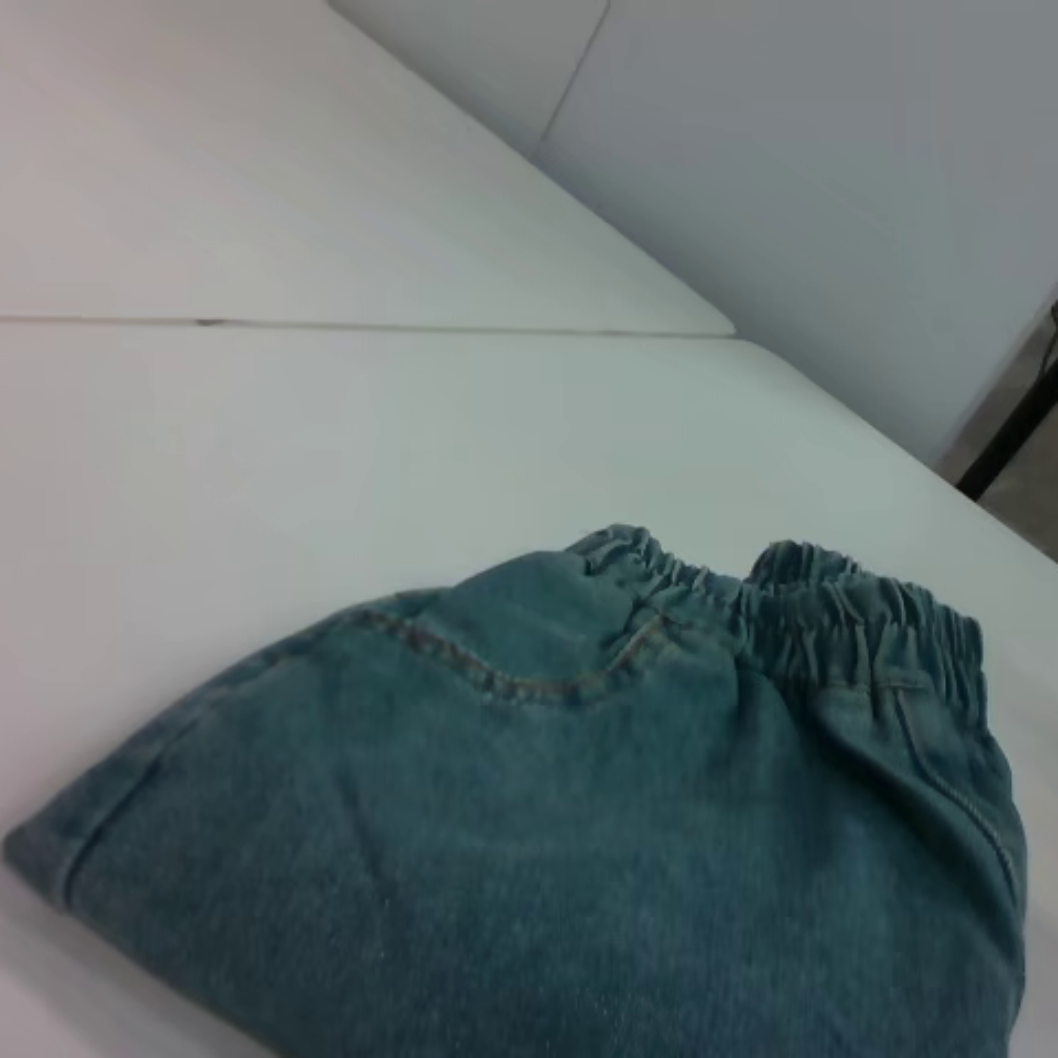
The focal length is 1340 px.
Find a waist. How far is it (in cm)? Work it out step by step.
Location: (845, 627)
Opposite edges: (590, 572), (981, 650)
Span in the image = √((981 - 590)² + (650 - 572)²) = 399 px
Real span ≈ 12.4 cm
Distance from the camera = focal length · real span / span in the image = 1340 · 12.4 / 399 = 41.6 cm
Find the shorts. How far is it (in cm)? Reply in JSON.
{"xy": [569, 862], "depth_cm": 30.1}
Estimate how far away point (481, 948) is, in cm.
27.4
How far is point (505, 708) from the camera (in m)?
0.338
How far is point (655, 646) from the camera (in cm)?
38.8
